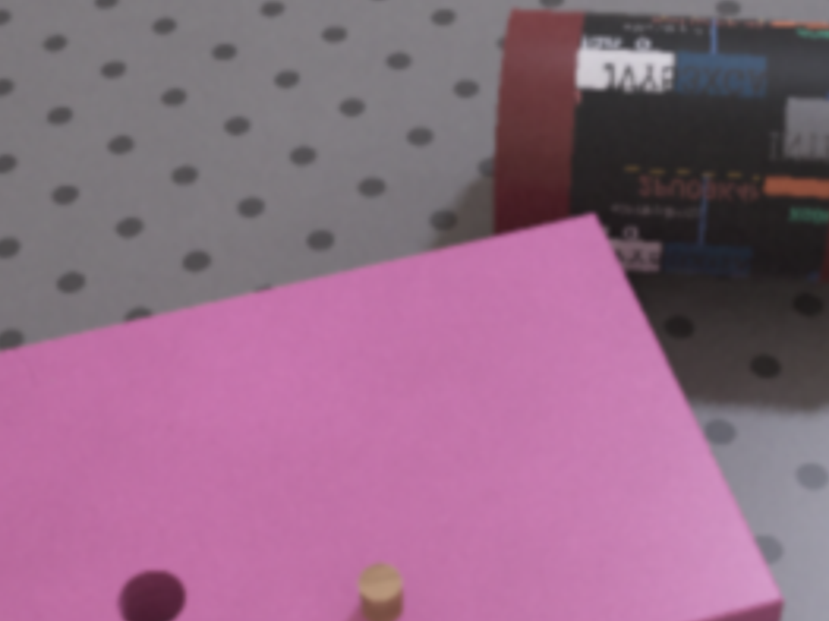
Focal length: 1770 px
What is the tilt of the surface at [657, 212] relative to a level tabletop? 78 deg
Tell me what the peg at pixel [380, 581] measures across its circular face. 0.7 centimetres
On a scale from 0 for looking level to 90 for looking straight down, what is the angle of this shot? 49 deg
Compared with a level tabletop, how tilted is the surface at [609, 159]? 54 deg
